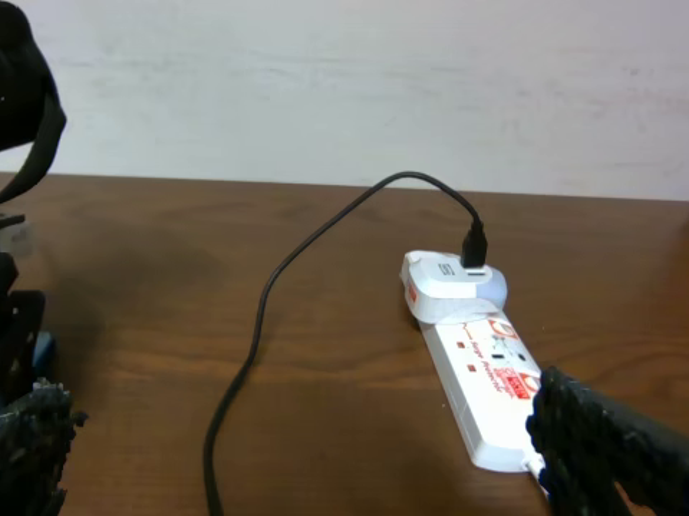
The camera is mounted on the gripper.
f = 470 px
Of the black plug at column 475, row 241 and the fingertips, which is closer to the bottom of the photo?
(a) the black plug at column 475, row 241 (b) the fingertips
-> b
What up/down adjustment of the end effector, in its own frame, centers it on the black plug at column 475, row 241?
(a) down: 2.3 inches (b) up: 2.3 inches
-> a
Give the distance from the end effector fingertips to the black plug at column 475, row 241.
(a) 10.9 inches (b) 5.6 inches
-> a
